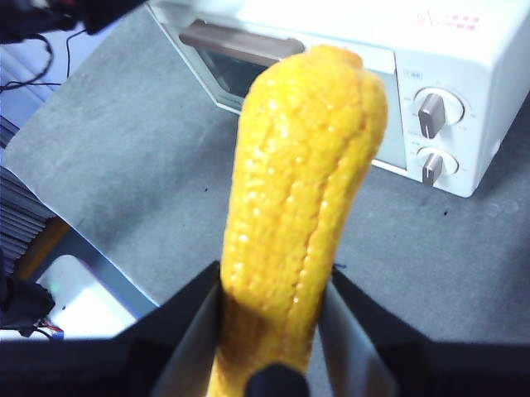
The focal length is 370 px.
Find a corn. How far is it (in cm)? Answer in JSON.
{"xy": [303, 189], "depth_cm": 9.2}
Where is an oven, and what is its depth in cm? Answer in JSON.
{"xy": [464, 92], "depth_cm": 25.5}
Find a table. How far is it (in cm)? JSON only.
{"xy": [140, 140], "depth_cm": 63.2}
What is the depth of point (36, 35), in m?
0.311
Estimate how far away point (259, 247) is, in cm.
9.7
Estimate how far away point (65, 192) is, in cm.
63.2
